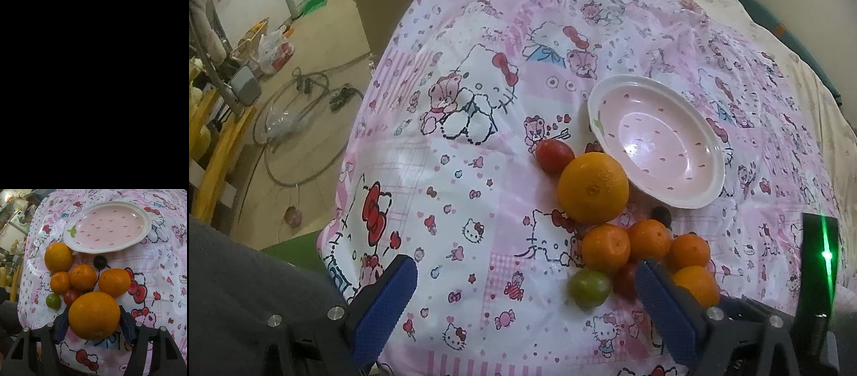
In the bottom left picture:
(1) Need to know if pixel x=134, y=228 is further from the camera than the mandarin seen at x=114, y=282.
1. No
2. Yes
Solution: 2
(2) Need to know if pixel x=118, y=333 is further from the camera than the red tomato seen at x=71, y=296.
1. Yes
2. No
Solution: 2
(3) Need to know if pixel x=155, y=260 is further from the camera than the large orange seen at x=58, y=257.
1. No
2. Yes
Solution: 1
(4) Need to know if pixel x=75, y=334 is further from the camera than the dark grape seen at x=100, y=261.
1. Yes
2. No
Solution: 2
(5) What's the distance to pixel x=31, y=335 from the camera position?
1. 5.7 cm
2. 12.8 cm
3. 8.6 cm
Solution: 1
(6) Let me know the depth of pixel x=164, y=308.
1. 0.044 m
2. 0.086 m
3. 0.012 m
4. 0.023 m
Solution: 2
